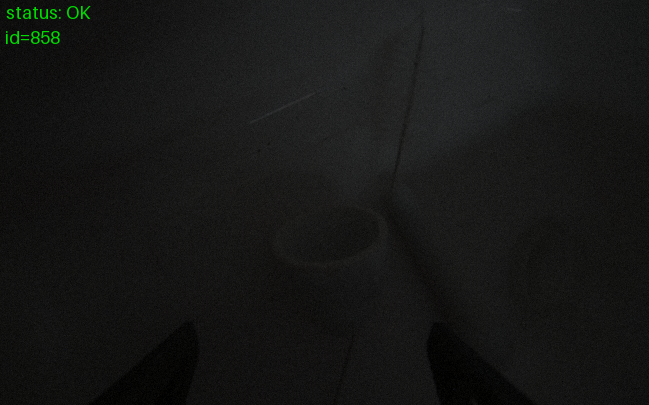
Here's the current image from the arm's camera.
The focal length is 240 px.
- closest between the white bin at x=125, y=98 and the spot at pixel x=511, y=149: white bin at x=125, y=98
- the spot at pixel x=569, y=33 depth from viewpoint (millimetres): 138
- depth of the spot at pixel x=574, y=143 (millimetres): 145
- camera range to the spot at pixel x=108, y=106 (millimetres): 83
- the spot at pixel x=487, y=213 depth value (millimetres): 131
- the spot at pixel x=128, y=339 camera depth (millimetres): 92
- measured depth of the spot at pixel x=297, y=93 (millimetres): 99
